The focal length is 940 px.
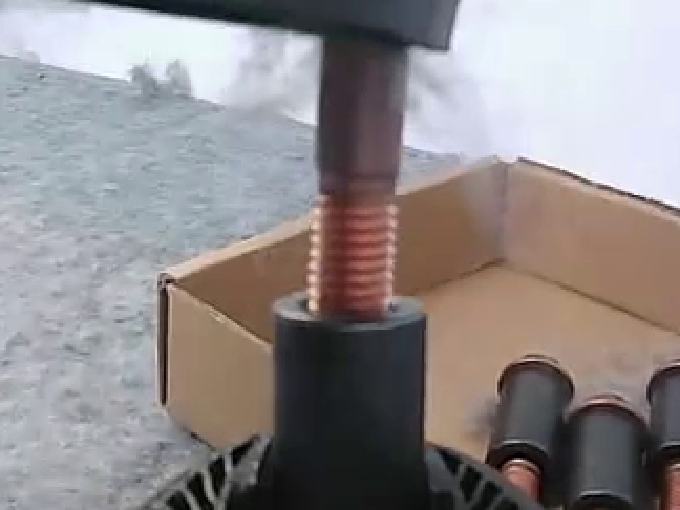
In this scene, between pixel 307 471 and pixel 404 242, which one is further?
pixel 404 242

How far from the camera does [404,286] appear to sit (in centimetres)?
32.0

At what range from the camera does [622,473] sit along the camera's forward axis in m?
0.22

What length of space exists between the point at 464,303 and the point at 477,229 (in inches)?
1.16

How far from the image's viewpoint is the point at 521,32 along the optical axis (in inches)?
16.58

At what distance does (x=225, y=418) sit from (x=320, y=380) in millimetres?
130

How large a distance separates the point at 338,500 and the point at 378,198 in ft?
0.12

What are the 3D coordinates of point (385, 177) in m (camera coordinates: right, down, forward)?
(0.005, -0.009, 0.108)

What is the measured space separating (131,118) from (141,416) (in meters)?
0.26

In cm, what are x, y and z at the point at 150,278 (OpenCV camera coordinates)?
(-6.5, 0.8, 33.3)

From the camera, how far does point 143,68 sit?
1.762ft

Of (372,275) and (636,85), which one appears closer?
(372,275)

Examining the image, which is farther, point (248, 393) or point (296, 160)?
point (296, 160)

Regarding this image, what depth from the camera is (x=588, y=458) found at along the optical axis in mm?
220

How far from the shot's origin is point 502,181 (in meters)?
0.33

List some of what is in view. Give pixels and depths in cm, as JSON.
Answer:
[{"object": "sleeve", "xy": [347, 420], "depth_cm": 10.9}]

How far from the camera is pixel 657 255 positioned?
300 mm

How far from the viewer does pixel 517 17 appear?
420 mm
